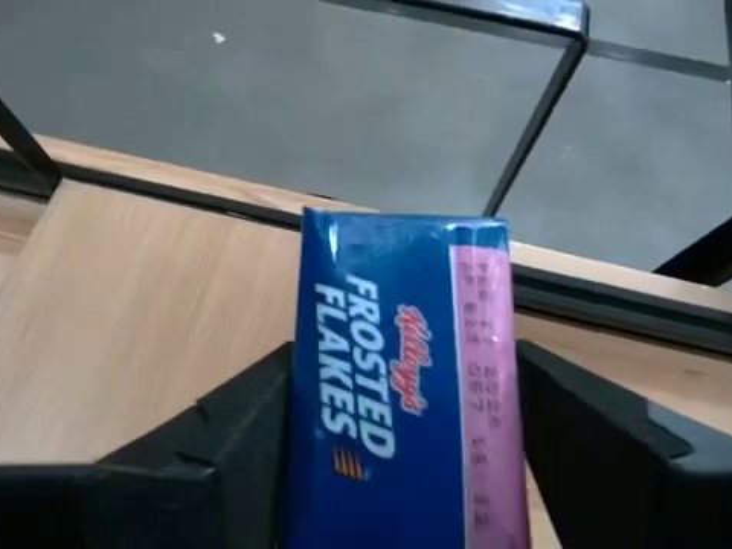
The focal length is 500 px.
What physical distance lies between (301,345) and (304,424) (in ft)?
0.04

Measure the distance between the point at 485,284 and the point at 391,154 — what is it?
129.1 cm

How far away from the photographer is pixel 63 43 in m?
1.44

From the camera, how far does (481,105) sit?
1423 mm

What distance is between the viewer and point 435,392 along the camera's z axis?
0.273 ft

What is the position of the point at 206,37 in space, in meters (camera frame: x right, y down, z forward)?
(-0.476, -0.708, 1.472)

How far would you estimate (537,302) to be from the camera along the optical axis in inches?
10.33

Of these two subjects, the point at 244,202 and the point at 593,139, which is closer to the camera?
the point at 244,202

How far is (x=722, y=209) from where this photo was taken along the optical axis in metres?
1.33

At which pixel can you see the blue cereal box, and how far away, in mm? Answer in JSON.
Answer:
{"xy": [410, 398], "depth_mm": 83}

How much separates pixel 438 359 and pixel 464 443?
0.01m

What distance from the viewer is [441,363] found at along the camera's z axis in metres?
0.08

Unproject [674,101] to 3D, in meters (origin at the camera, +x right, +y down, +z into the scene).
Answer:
(0.925, -0.518, 1.477)

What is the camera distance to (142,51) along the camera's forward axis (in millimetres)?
1441

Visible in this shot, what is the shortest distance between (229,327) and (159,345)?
3.0 cm

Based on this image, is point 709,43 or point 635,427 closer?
point 635,427

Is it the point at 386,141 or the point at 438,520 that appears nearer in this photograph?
the point at 438,520

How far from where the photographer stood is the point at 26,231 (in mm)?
276
